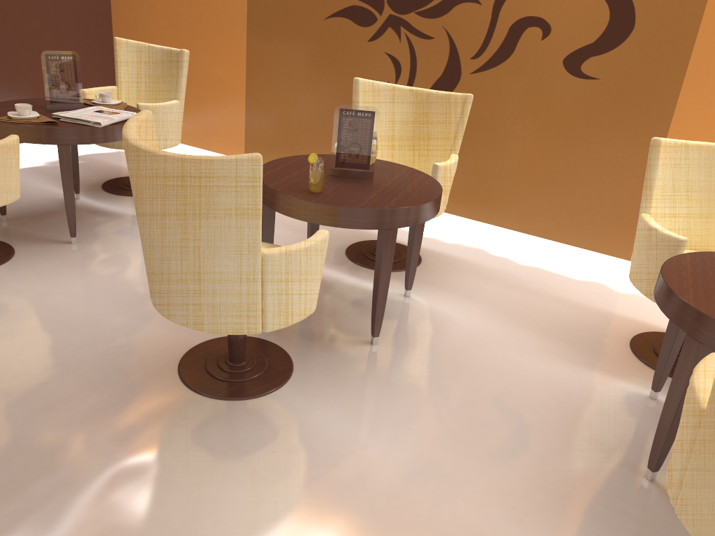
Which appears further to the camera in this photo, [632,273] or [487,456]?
[632,273]

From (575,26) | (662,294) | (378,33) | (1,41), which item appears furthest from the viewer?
(1,41)

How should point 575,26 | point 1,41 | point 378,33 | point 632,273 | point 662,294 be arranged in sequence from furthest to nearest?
point 1,41, point 378,33, point 575,26, point 632,273, point 662,294

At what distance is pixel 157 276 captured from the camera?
7.09 ft

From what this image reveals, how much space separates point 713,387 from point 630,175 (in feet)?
8.59

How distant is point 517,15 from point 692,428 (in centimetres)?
298

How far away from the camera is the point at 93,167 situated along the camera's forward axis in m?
4.98

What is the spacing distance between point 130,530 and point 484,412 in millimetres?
1369

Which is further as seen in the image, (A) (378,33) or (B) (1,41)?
(B) (1,41)

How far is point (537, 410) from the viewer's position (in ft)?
8.30

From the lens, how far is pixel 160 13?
204 inches

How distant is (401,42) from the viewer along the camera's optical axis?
420 centimetres

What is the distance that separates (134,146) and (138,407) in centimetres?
98

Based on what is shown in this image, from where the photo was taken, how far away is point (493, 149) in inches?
162

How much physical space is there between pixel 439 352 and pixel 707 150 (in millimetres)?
1610

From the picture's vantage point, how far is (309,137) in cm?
481

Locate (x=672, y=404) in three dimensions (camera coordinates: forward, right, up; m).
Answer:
(2.07, 1.05, -0.46)

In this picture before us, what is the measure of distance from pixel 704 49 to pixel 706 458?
2.73m

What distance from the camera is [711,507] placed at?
4.73 ft

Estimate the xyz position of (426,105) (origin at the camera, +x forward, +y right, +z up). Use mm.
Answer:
(3768, 419, 988)

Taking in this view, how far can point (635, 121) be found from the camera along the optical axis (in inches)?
143

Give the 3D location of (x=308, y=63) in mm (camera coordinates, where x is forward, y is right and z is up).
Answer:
(4613, -362, 1522)

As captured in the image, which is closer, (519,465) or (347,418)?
(519,465)
